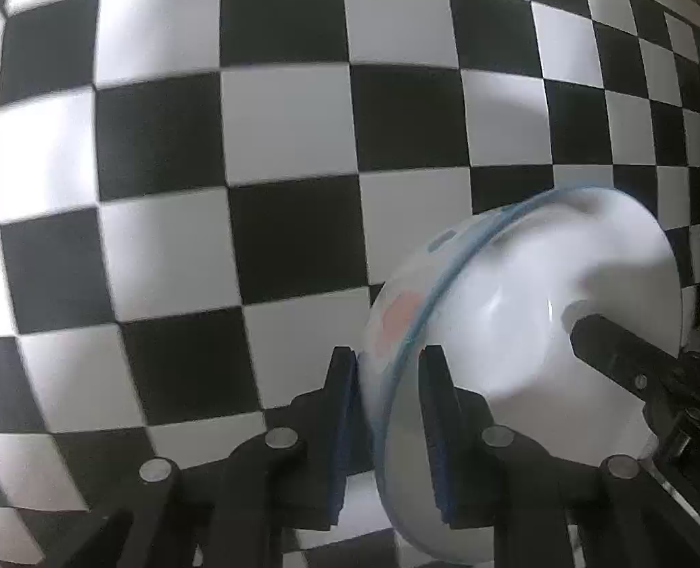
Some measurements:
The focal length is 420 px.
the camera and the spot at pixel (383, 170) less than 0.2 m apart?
yes
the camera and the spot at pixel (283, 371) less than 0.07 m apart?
no
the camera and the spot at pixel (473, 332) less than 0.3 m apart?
yes
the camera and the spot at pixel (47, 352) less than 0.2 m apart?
yes
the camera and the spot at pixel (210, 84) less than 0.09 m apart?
no
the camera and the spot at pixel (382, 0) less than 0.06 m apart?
no
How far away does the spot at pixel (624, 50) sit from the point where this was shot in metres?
0.157 m
